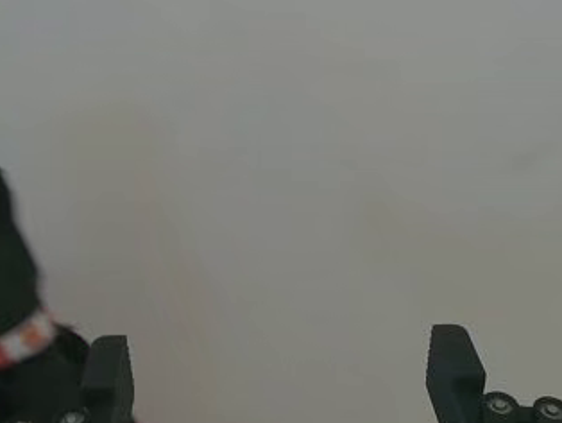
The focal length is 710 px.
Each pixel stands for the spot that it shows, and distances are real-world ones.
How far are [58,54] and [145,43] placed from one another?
0.051 meters

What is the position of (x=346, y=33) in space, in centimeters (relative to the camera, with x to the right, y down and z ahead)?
(3.1, -8.4, 33.4)

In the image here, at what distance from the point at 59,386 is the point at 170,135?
164 millimetres

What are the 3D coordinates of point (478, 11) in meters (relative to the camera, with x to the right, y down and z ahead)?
(0.087, -0.088, 0.315)

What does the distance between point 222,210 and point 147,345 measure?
0.329 ft

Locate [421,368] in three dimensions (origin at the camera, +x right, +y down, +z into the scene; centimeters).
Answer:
(7.4, 8.3, 37.4)

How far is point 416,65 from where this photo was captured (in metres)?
0.329

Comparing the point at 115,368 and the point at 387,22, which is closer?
the point at 115,368

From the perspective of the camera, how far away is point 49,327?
0.248 metres

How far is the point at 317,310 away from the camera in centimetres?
38.0

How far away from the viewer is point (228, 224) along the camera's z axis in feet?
1.250

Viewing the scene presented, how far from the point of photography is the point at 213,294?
395 mm

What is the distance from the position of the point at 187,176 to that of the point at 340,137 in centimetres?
8.7

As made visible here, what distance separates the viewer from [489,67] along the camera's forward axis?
12.57 inches

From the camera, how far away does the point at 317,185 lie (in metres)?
0.360

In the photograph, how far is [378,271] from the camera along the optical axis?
36.4 cm

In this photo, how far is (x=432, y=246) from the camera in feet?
1.153

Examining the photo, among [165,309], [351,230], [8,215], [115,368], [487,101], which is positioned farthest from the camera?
[165,309]

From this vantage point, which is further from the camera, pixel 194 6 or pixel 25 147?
pixel 25 147

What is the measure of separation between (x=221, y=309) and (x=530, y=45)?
0.687ft

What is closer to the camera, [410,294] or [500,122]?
[500,122]

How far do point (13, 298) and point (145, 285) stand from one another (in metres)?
0.170

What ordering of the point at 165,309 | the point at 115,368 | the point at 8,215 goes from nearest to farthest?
the point at 115,368
the point at 8,215
the point at 165,309
